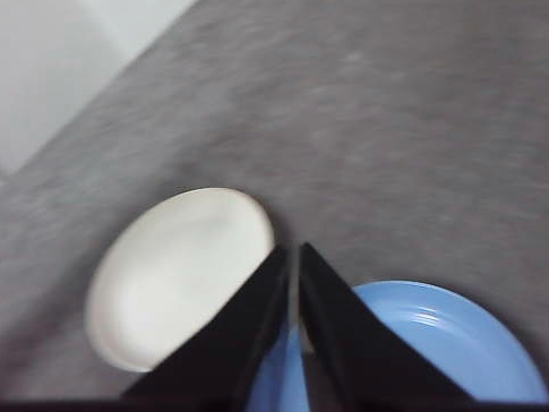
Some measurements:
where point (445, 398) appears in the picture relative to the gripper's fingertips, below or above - Below.
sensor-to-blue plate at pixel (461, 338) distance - 388 millimetres.
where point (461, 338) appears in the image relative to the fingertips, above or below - Below.
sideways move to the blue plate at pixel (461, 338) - Right: 128 millimetres.
